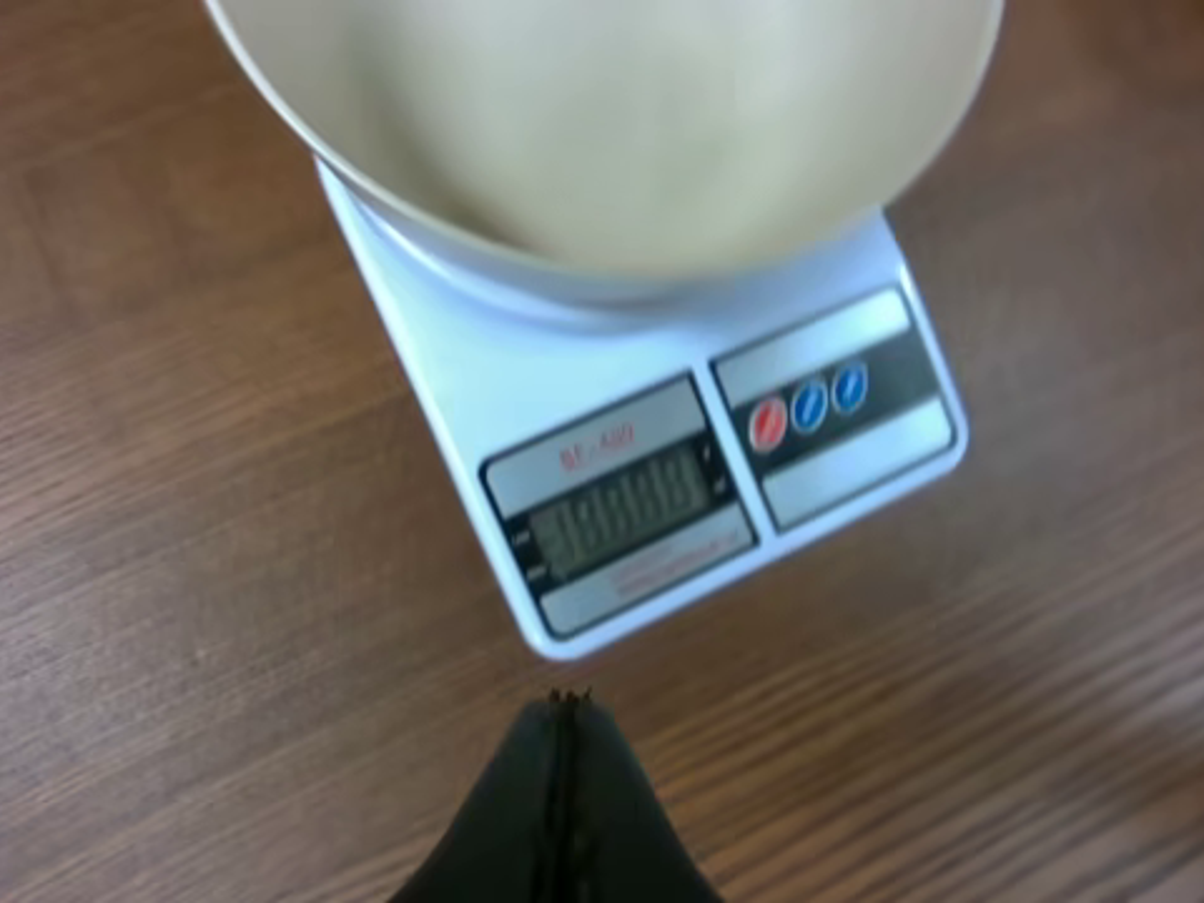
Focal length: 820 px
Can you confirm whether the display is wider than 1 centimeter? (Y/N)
Y

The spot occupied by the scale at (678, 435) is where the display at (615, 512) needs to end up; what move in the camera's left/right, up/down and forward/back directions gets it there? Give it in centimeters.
right by 1.8 centimeters; up by 2.2 centimeters; forward by 0.3 centimeters

